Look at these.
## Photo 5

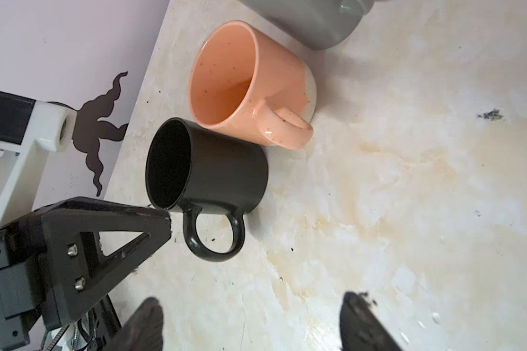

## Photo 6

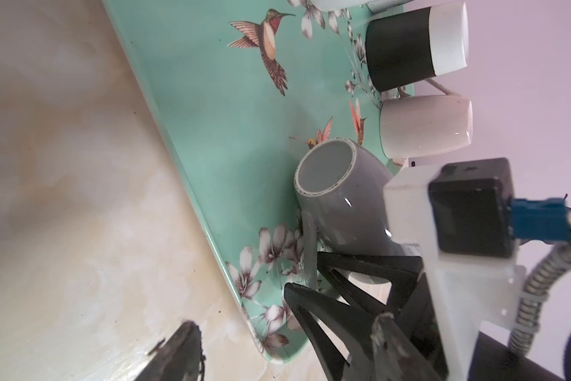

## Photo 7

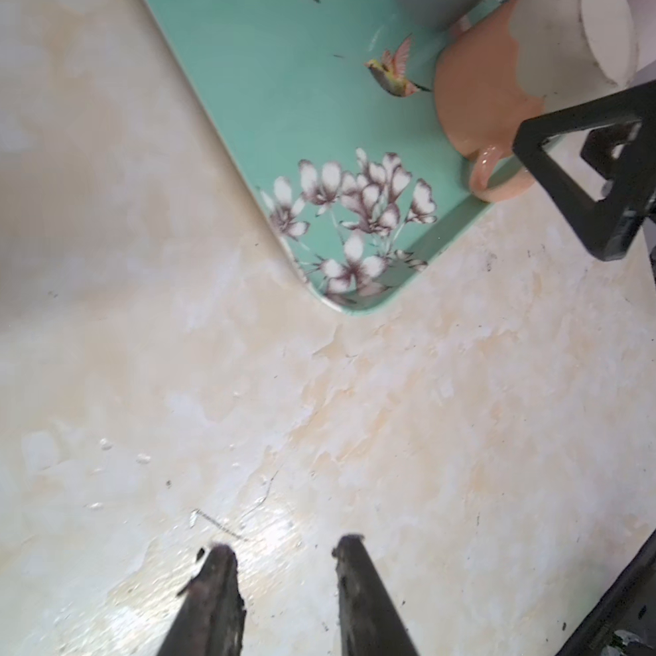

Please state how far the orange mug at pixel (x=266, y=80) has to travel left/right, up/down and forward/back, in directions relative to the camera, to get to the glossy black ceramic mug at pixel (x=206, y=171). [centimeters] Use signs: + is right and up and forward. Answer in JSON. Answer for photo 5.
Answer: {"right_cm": -5.1, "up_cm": -6.9, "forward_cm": 3.7}
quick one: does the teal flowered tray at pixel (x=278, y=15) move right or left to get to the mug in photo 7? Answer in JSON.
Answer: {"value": "right"}
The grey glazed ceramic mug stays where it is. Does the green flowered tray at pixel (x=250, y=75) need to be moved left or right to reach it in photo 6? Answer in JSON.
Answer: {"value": "right"}
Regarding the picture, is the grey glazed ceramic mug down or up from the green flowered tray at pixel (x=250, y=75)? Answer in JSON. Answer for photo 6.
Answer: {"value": "down"}
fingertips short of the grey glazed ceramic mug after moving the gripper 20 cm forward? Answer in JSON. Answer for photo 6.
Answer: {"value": false}
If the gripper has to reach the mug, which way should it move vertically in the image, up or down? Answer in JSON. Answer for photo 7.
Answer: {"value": "up"}
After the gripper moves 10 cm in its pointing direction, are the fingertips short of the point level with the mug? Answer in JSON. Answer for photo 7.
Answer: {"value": true}
